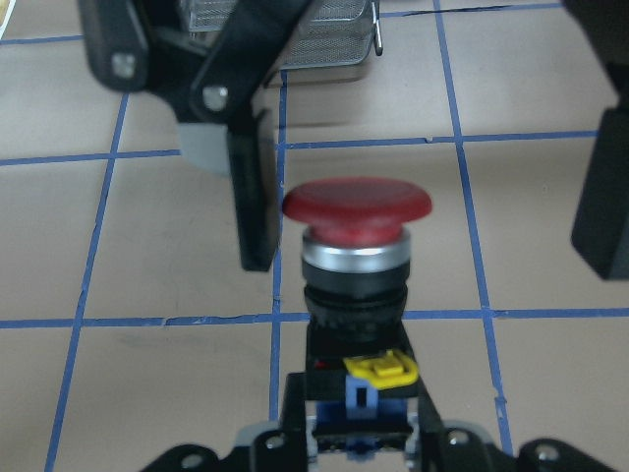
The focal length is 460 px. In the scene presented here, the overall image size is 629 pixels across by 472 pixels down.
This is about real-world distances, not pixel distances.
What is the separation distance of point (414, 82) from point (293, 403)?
0.61 m

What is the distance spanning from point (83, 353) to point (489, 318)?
468 millimetres

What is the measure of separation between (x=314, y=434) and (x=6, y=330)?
0.58 m

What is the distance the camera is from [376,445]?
0.12 m

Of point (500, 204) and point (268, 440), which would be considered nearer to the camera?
point (268, 440)

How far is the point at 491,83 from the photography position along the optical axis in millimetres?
642

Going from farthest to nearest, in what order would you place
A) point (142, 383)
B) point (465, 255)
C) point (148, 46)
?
point (465, 255) → point (142, 383) → point (148, 46)

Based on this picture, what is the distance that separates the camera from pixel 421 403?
125mm

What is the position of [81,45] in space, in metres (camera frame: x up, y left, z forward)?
(0.300, 0.381, 0.724)

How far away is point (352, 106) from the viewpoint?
0.64 metres

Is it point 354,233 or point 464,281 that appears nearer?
point 354,233

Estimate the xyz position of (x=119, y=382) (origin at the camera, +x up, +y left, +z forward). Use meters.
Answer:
(-0.164, 0.227, 0.515)

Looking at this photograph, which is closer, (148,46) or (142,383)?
(148,46)

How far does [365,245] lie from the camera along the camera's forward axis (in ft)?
0.37

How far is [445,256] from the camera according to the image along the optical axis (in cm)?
54.9

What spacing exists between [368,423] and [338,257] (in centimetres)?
4.5

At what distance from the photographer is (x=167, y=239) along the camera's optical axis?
1.906 feet

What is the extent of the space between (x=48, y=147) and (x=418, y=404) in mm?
692

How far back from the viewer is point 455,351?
0.51m

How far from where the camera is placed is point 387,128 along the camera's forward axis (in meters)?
0.63

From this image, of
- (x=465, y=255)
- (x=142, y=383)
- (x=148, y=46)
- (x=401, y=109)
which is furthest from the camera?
(x=401, y=109)

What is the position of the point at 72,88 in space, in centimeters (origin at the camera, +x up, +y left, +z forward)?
(22.1, 37.6, 69.0)

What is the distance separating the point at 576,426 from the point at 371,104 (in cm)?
45.9
